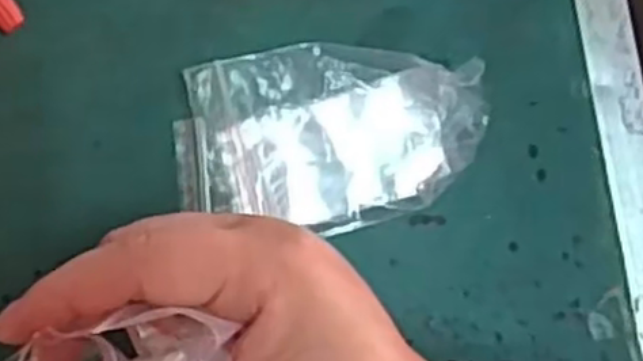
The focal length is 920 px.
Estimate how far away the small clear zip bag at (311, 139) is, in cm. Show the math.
Edge pixels: (173, 123), (475, 155)
Real size: about 10.5 cm
Apparent size = sqrt((475 - 173)^2 + (155 - 123)^2) = 304 px
Distance from the camera = focal length * real size / apparent size = 920 * 10.5 / 304 = 31.8 cm
